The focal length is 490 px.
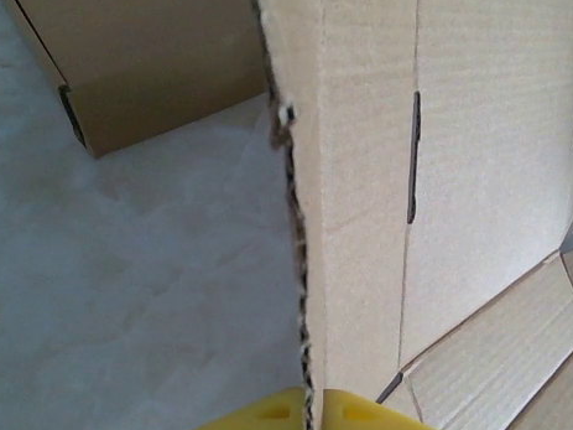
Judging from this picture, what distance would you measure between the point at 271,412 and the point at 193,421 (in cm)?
16.5

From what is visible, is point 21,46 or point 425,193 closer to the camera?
point 425,193

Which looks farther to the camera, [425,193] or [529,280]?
[529,280]

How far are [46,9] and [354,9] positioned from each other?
0.241 metres

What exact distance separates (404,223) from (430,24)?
0.183ft

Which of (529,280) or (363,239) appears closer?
(363,239)

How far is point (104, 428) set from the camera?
22.2 cm

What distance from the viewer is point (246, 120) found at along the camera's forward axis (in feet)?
1.063

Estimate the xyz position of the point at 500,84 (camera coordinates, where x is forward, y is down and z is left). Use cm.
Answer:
(16.8, -4.5, -7.5)

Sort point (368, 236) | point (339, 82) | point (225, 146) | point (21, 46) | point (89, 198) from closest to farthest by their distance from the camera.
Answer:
point (339, 82)
point (368, 236)
point (89, 198)
point (225, 146)
point (21, 46)

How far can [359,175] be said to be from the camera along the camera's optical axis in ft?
0.405

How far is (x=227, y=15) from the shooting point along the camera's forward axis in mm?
298

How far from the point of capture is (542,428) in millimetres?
204

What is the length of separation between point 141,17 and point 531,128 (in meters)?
0.221

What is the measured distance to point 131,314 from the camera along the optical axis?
0.250 metres

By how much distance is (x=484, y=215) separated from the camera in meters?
0.186

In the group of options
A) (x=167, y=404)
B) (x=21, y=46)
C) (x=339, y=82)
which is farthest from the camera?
(x=21, y=46)

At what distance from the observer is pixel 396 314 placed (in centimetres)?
15.4

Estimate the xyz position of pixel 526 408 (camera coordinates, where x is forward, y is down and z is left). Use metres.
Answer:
(0.205, 0.085, -0.106)

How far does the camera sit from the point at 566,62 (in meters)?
0.203

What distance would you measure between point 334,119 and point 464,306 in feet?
0.387

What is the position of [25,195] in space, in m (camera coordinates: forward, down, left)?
(0.281, -0.011, 0.146)

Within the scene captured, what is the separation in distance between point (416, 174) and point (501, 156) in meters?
0.060
